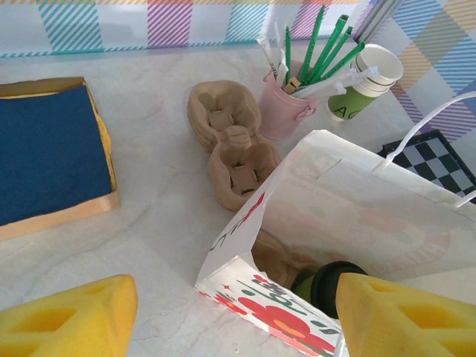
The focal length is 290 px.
Would you say the coffee at (330, 286) is left or right of the gripper?
Answer:
right
How far does the bag at (358, 216) sit to either side of the jaws?
Answer:
13.1 cm to the right
Tell me whether the jaws would still fall short of the bag at (358, 216) once pushed 11 cm along their axis. Answer yes or no.
Answer:
yes
Would the hand remain short of the coffee at (330, 286) following a 30 cm forward move along its axis? Answer yes or no.
Answer:
no
